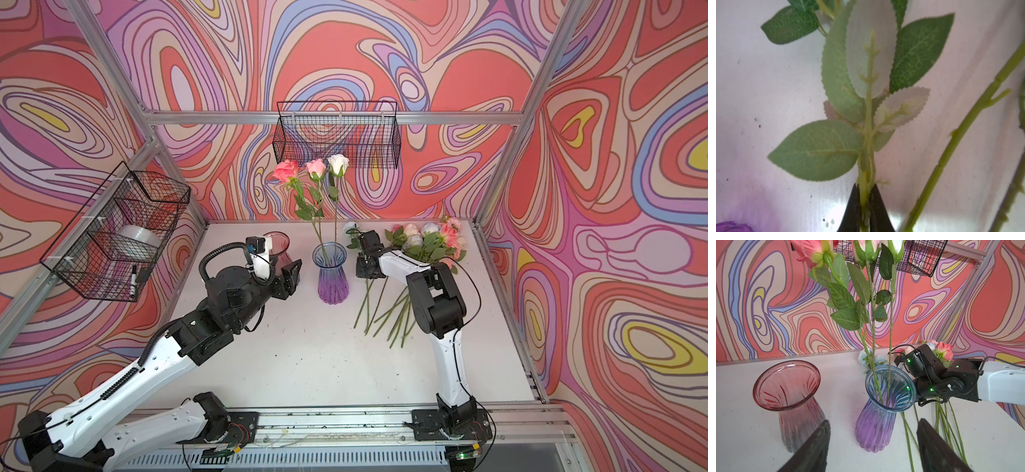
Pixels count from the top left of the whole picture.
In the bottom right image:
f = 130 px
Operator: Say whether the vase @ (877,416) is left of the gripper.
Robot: nope
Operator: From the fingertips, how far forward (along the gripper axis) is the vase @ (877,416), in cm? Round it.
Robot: 13 cm
